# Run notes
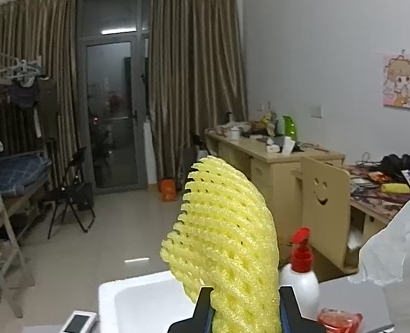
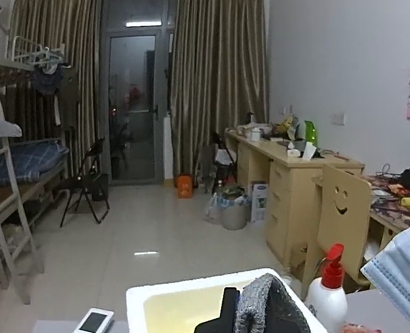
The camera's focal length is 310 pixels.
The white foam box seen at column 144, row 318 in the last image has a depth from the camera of 0.8 feet.
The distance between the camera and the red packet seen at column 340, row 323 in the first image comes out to 1.3 feet.
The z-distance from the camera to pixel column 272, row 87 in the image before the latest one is 10.0 feet.
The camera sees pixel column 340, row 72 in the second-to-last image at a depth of 6.2 feet.
